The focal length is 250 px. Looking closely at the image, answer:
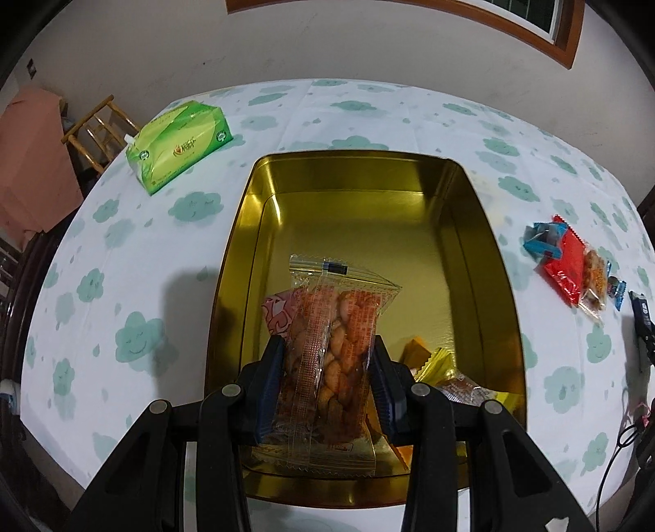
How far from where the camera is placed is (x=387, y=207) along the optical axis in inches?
8.54

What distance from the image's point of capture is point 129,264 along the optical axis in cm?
20.6

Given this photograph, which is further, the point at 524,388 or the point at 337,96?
the point at 337,96

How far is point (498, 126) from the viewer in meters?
0.311

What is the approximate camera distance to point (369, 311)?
0.114 metres

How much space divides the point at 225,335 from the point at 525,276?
0.825 feet

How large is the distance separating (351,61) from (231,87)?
2.234 ft

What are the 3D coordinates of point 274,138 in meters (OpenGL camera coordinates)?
(-0.066, 0.176, -0.281)

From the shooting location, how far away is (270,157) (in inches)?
7.32

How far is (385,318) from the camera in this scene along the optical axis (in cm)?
17.4

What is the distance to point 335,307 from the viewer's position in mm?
115

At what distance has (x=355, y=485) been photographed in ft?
0.395

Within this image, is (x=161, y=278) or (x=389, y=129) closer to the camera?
(x=161, y=278)

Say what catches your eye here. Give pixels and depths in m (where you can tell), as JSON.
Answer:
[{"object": "wooden chair", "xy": [98, 131]}, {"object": "open gold tin", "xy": [475, 229], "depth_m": 0.166}, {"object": "green tissue pack", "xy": [178, 145], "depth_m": 0.235}]

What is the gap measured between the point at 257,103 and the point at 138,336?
0.391 m

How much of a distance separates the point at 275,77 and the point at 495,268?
1197mm

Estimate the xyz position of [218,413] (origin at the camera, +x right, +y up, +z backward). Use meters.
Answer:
(-0.033, -0.041, -0.064)
